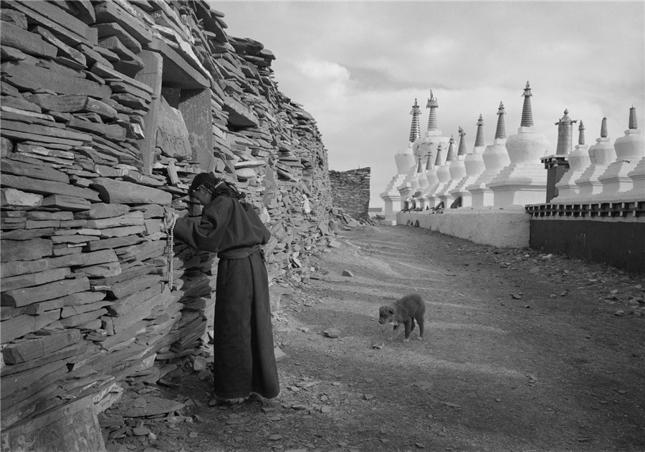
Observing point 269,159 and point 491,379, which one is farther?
point 269,159

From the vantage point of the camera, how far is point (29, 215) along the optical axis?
253 cm

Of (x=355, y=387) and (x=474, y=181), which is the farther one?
(x=474, y=181)

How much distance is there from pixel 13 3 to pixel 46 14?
0.19m

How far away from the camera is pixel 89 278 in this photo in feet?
9.73

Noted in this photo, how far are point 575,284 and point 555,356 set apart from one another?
4.08 meters

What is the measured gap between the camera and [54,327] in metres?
2.66

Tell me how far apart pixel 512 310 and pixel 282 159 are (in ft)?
17.2

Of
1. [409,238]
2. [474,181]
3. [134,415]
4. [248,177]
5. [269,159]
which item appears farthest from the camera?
[474,181]

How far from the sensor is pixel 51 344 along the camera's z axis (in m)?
2.60

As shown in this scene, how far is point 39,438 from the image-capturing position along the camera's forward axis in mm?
2455

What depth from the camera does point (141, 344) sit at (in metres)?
3.49

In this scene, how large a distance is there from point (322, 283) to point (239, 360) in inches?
188

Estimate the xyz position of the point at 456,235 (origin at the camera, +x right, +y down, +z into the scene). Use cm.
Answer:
(497, 36, 1694)

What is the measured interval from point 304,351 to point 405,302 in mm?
1404

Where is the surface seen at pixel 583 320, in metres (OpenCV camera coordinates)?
(3.77, 1.36, 6.57)

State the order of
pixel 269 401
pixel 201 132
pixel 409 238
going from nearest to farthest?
pixel 269 401
pixel 201 132
pixel 409 238

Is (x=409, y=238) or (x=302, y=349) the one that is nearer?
(x=302, y=349)

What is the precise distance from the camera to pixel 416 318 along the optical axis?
579 centimetres

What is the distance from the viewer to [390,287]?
28.1 ft

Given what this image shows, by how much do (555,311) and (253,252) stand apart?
5.44 m

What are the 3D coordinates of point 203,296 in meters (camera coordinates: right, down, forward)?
(-1.25, 0.74, 4.76)

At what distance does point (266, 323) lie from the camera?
3838 mm
